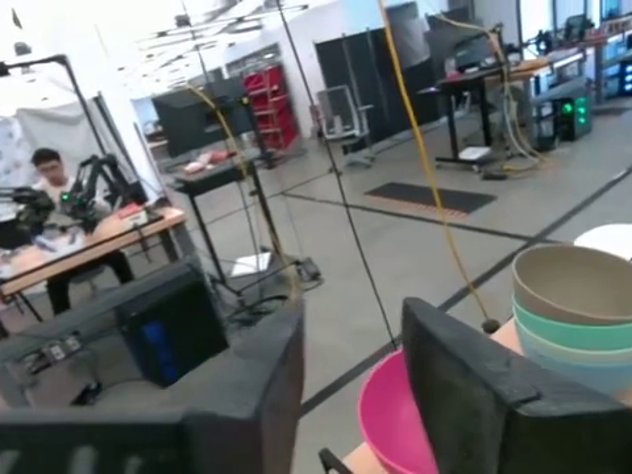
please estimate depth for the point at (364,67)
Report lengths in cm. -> 554.9 cm
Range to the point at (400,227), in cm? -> 367.0 cm
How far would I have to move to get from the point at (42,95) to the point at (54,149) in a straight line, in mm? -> 389 mm
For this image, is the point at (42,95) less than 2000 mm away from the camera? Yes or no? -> No
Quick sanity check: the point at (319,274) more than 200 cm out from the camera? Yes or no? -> Yes
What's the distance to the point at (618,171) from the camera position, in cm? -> 358.4 cm
